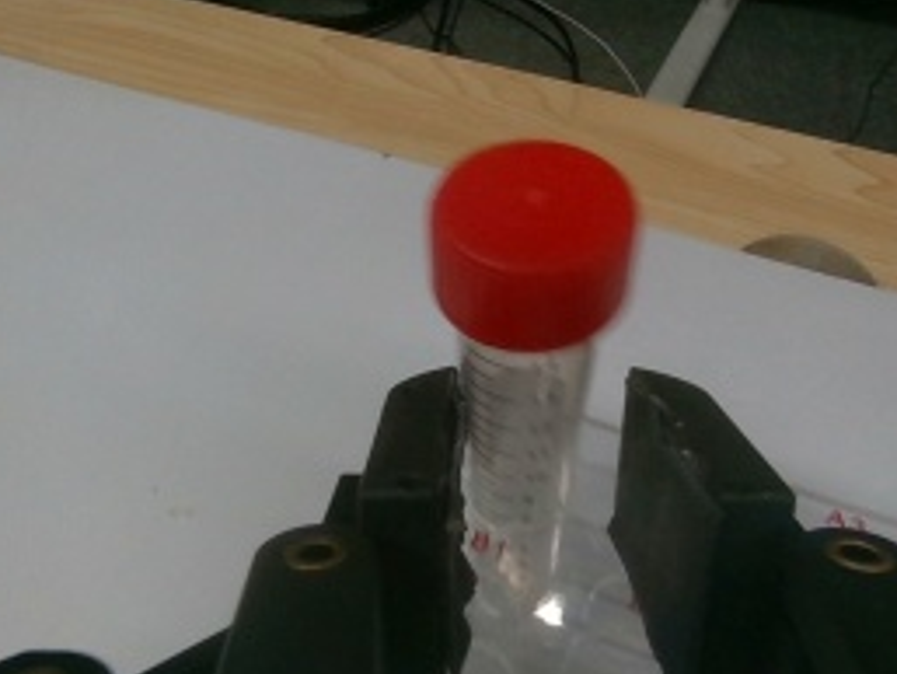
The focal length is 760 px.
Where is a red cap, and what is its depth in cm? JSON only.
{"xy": [532, 207], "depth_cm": 7.2}
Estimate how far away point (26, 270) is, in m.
0.246
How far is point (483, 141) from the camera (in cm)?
31.0
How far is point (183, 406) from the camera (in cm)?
21.4
